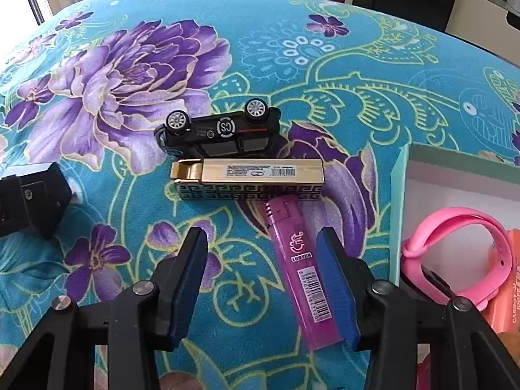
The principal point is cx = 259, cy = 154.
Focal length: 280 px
Prompt: Compute the position of the black toy car relative to the camera in millimeters. Axis convention: x forward, y right, z up.
Response: (150, -5, 17)

Prompt: The camera defines the axes x forward, y right, z up. What's the position of the pink wristband relative to it in millimeters?
Response: (101, 80, -26)

